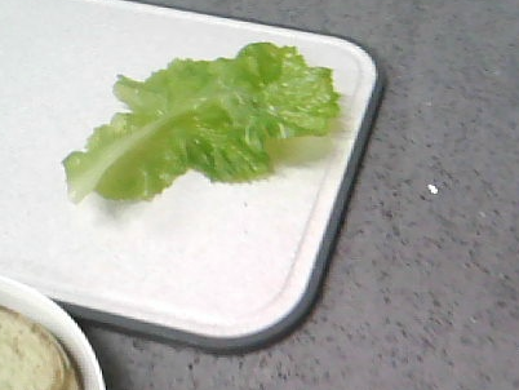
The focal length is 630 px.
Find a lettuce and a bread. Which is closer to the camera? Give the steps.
Lettuce: at (203, 116), depth ~ 36.0 cm
Bread: at (8, 381), depth ~ 25.6 cm
Comparison: 25.6 < 36.0
Answer: bread
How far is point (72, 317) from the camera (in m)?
0.304
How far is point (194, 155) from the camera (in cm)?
35.7
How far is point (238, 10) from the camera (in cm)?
46.9
